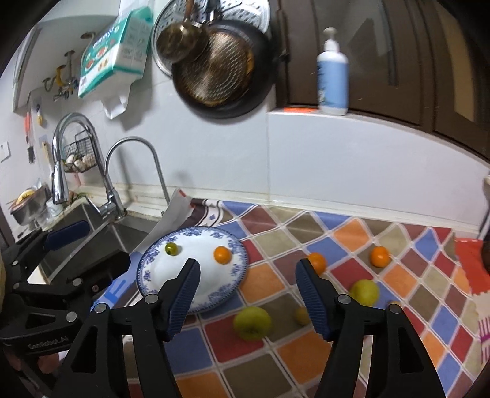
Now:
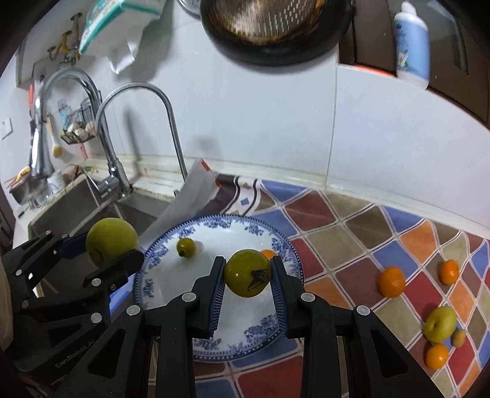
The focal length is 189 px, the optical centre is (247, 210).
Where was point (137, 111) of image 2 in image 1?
[127, 149]
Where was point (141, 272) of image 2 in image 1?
[141, 266]
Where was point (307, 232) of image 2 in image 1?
[255, 235]
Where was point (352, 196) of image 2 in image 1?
[288, 206]
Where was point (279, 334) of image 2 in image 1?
[229, 296]
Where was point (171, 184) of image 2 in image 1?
[158, 208]
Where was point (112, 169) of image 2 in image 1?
[110, 196]
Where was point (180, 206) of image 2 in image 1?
[166, 224]
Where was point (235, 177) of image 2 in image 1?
[204, 199]
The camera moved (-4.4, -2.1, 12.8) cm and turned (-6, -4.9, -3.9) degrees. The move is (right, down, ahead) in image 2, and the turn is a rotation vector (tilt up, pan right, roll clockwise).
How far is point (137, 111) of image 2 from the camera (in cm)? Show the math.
Match in image 1: (127, 149)
Lens distortion: too large to triangulate
Depth ≈ 38.4 cm
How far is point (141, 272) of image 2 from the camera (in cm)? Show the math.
Match in image 1: (141, 266)
Lens distortion: too large to triangulate
Depth ≈ 22.3 cm
